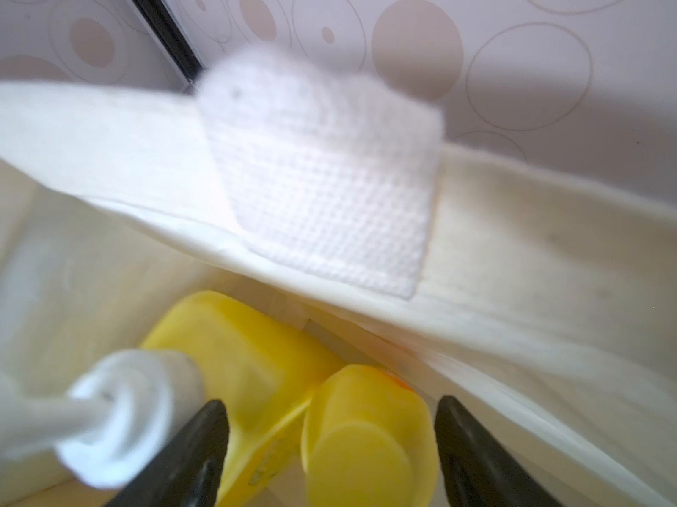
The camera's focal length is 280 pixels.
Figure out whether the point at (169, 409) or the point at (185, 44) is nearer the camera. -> the point at (169, 409)
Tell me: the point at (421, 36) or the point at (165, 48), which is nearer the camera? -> the point at (421, 36)
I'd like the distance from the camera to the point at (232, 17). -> approximately 39.7 cm
